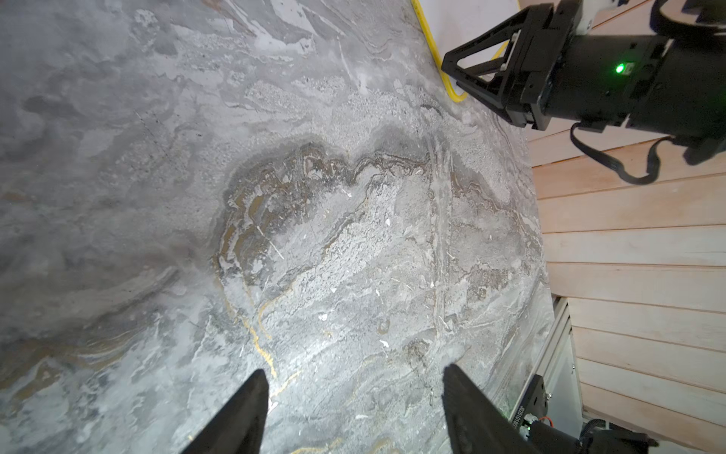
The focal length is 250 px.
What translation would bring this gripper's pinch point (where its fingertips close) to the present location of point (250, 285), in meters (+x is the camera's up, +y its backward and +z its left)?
(0.020, -0.058, 0.064)

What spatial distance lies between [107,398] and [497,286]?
39.4 cm

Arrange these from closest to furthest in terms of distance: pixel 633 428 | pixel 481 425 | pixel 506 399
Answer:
pixel 481 425 < pixel 506 399 < pixel 633 428

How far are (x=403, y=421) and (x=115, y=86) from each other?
0.296 m

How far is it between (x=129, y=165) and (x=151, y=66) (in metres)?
0.049

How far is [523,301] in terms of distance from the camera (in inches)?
16.17

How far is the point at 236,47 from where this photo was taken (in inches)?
6.02

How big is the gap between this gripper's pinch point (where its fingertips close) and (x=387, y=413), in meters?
0.159

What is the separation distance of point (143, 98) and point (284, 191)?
8.1cm

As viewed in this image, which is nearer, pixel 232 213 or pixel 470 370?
pixel 232 213

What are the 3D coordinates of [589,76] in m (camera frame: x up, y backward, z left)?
(0.106, -0.186, -0.171)

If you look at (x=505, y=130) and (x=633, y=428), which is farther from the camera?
(x=633, y=428)

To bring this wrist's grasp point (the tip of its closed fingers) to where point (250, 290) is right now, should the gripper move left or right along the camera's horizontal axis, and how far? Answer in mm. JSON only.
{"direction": "left", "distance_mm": 64}

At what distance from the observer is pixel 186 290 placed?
0.134 m

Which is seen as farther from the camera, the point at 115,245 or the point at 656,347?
the point at 656,347

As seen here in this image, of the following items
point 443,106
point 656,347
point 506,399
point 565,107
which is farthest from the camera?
point 656,347

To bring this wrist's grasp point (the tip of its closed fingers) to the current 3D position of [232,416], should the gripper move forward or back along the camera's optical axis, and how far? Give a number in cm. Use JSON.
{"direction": "back", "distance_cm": 2.6}

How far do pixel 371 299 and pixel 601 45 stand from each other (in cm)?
24.3

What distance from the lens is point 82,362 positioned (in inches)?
4.31

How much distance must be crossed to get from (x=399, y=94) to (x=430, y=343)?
0.232 m

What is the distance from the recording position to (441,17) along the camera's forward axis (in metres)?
0.284

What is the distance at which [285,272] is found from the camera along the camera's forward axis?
167mm

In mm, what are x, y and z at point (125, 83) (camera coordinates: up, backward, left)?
(67, -121, 111)

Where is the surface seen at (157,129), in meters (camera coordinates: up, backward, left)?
(0.049, -0.128, 0.100)

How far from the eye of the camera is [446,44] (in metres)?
0.290

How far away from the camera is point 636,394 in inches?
20.93

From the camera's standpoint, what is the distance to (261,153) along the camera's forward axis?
0.525ft
